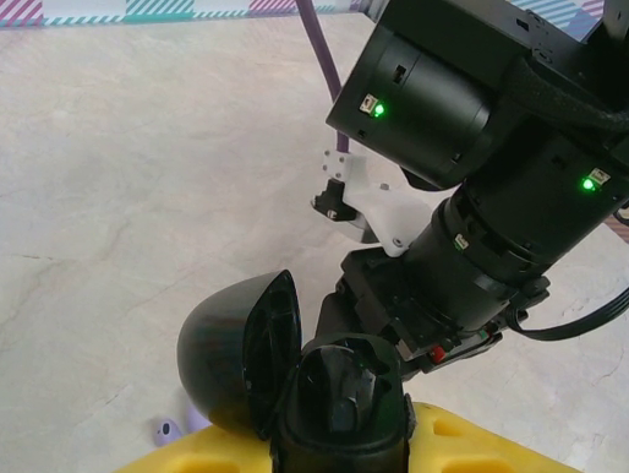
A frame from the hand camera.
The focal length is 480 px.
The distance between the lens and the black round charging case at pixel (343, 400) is 6.9 cm.
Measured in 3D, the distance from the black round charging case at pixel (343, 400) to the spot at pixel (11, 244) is 33.2 cm.
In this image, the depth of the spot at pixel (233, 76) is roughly 54.2 cm.
